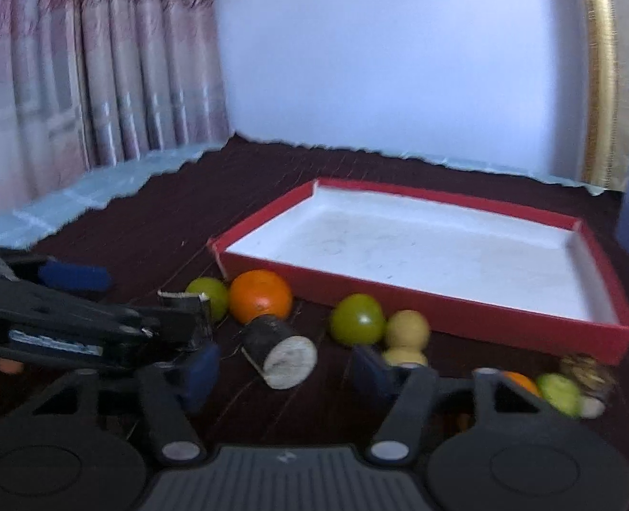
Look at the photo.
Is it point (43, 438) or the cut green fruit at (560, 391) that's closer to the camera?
point (43, 438)
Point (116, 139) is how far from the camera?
902 millimetres
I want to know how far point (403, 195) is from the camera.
379 millimetres
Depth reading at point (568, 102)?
647 millimetres
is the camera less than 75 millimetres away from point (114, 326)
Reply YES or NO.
NO
